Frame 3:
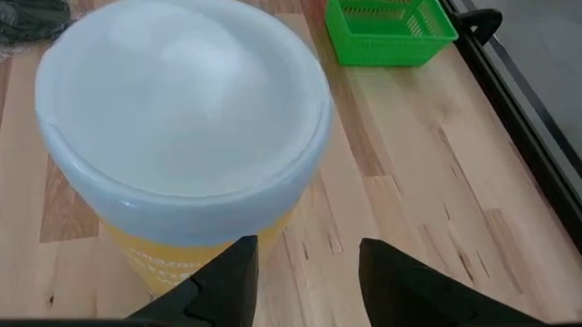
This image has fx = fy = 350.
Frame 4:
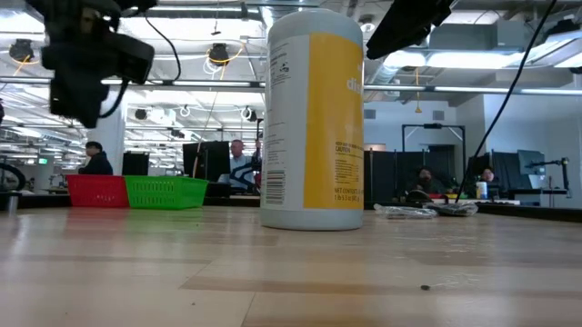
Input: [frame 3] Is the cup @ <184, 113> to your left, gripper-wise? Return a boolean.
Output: true
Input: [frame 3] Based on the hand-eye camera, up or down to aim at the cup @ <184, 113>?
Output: up
